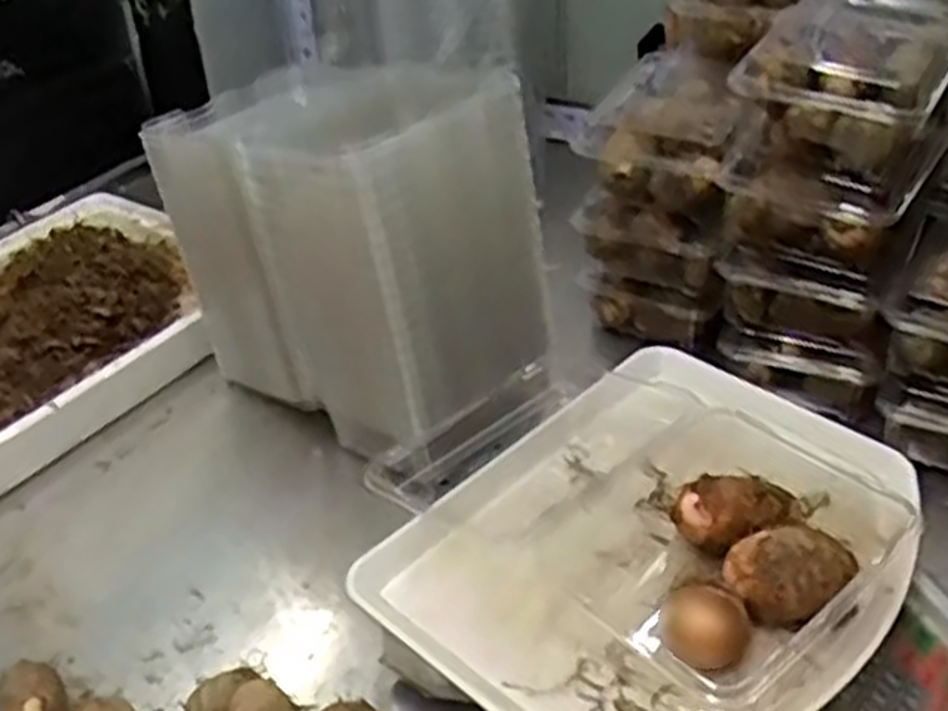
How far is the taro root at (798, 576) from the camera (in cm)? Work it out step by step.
Edge pixels: (749, 615), (843, 543)
Real size ≈ 6.0 cm
Apparent size = √((843 − 749)² + (615 − 543)²) = 118 px
Focal length ≈ 1010 px
Depth = focal length × real size ÷ apparent size = 1010 × 6.0 ÷ 118 = 51.4 cm
